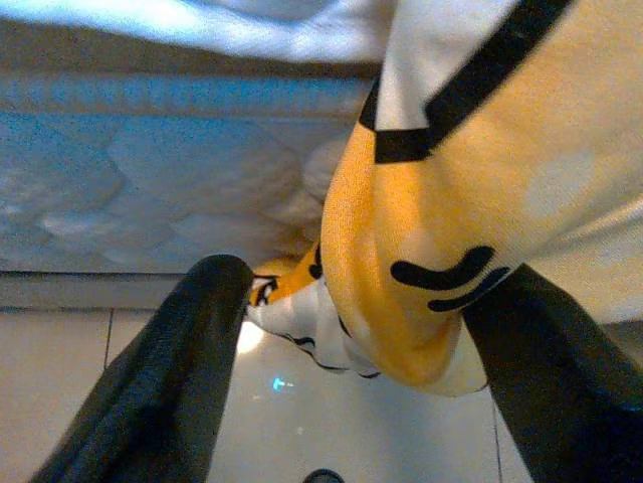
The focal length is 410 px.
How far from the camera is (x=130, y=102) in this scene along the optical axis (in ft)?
0.348

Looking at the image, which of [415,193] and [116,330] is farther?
[116,330]

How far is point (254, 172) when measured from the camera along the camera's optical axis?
0.467 feet

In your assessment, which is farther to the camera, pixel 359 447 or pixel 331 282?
pixel 359 447

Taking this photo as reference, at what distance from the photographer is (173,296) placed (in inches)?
3.11

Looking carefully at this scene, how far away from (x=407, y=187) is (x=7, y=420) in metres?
0.659

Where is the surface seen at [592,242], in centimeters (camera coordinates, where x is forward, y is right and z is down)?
(8.9, 5.9, 0.0)

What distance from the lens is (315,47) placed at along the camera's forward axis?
0.086m

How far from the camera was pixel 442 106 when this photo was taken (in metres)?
0.060

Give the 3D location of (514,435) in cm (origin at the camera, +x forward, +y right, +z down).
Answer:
(7.7, 3.7, 3.7)

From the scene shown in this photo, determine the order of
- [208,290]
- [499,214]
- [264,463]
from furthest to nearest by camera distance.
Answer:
[264,463] → [208,290] → [499,214]

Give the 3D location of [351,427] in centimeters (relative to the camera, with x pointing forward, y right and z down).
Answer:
(52.7, 3.7, 24.2)

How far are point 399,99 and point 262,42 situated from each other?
0.038m

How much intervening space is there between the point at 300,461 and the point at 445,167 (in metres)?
0.542

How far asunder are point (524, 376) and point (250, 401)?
0.511 m

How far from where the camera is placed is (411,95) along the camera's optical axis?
63 mm

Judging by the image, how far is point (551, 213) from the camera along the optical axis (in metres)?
0.061

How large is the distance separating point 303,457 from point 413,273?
1.708ft

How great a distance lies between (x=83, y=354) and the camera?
53.6 cm

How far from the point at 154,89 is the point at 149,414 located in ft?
0.258

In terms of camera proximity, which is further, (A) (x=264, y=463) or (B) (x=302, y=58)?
(A) (x=264, y=463)

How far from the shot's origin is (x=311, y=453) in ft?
1.701

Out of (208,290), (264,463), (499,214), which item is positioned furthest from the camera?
(264,463)
